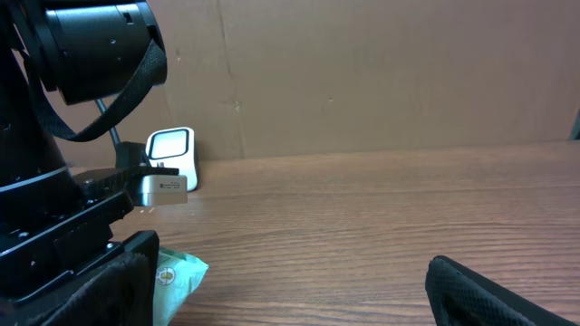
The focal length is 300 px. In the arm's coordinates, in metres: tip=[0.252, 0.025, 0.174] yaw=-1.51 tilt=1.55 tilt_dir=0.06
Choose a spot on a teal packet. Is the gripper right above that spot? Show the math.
Teal packet: pixel (182, 268)
Where the gripper would land: below the picture
Error right in the picture ≈ -0.082 m
Error up in the picture ≈ 0.082 m
Picture right, in the arm's axes = (cos(yaw), sin(yaw)) = (cos(-1.51), sin(-1.51)) = (0.061, -0.998)
Picture up, in the arm's axes = (-sin(yaw), cos(yaw)) = (0.998, 0.061)
Move = error right × picture right + error up × picture up = -0.082 × (0.061, -0.998) + 0.082 × (0.998, 0.061) = (0.077, 0.087) m
Goal = tip + move = (0.252, 0.025) + (0.077, 0.087) = (0.329, 0.112) m
Length of the move = √(0.077² + 0.087²) = 0.116 m
Lined up (within 0.02 m)? 0.116 ≥ 0.02, so no
